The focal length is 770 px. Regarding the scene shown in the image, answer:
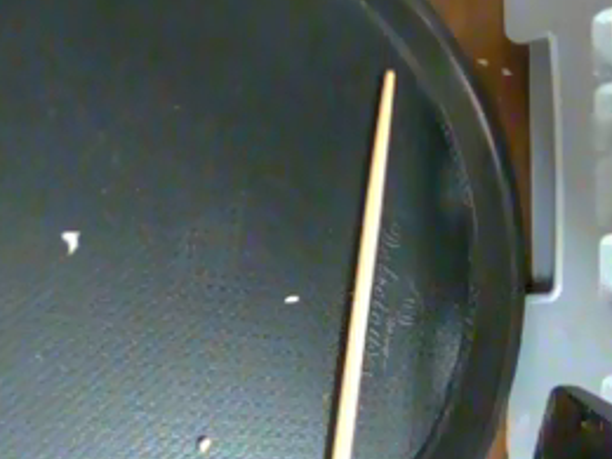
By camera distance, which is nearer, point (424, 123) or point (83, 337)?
point (83, 337)

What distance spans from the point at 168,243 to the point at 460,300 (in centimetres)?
17.5

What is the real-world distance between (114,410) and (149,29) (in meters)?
0.179

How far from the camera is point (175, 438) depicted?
1.168 ft

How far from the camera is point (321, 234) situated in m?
0.403

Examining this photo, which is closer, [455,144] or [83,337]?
[83,337]

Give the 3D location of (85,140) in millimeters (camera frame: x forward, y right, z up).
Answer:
(339, -101, 41)

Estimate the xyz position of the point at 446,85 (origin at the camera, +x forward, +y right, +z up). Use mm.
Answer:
(439, 76, 81)

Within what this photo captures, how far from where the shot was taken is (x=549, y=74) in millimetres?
466

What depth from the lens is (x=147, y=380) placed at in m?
0.350

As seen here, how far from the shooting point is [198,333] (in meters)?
0.365

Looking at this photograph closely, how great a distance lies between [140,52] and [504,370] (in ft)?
0.846

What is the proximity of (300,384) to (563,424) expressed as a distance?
300 mm

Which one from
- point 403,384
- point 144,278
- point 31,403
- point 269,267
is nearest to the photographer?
point 31,403

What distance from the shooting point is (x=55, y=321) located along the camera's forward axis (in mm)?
328

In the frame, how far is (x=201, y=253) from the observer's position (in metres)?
0.367

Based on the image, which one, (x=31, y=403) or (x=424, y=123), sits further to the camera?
(x=424, y=123)

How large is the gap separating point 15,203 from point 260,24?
15.6 centimetres

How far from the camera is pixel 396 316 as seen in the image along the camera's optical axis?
42.4 cm

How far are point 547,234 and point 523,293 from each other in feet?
0.119

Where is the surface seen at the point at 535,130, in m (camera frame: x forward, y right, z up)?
(0.475, 0.132, 0.059)

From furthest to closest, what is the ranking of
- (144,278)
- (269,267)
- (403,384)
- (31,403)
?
(403,384)
(269,267)
(144,278)
(31,403)

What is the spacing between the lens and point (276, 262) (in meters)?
0.388
